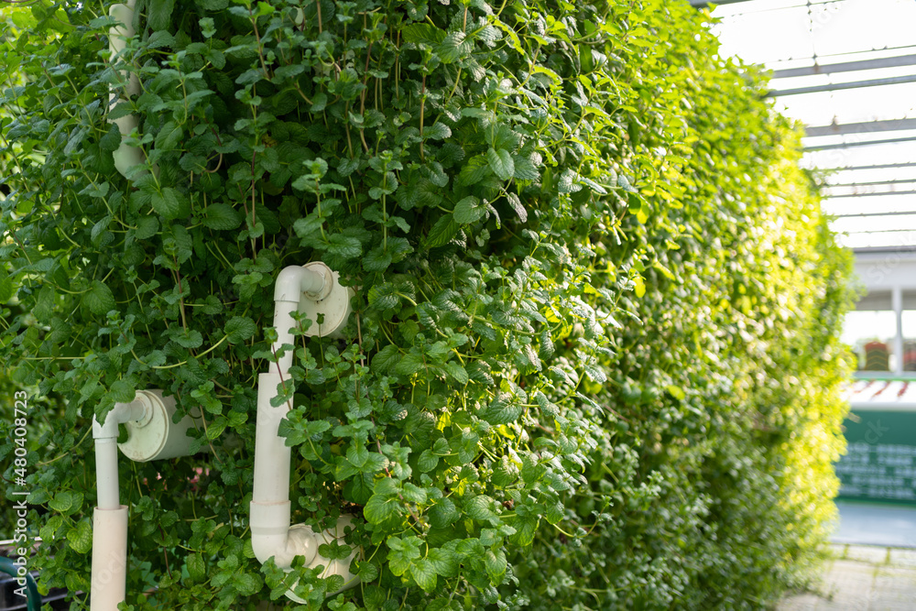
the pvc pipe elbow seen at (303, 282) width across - 0.04 m
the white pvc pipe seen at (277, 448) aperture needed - 0.04 m
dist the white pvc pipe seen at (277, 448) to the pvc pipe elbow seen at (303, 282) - 0.21 m
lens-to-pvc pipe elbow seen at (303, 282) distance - 1.29 m
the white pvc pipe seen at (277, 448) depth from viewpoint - 1.29 m
